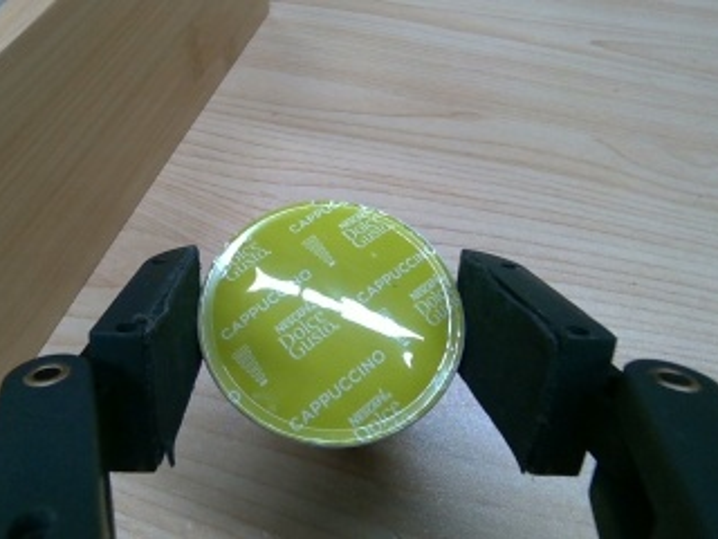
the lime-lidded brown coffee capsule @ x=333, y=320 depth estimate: 9 cm
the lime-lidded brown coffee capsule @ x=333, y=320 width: 5 cm
